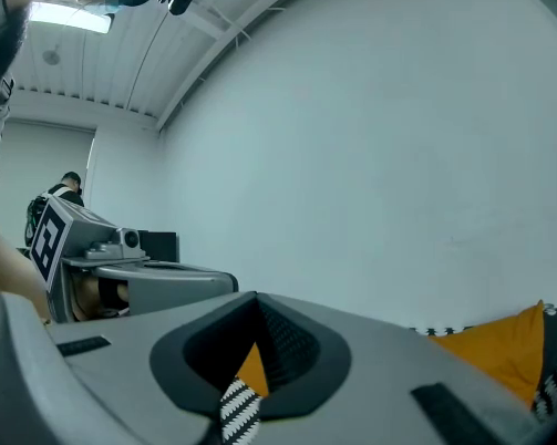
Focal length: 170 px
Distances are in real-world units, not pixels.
Measured point to point, point (135, 210) and point (267, 124) are 2.03 meters apart.
Of point (267, 124) and point (195, 120), the lower depth value goes to point (267, 124).
Between point (135, 116) and point (134, 156), the distance is 0.68 meters.
The depth of point (134, 156) is 1.75 meters.
Point (412, 217) has a depth from the camera of 0.48 meters.
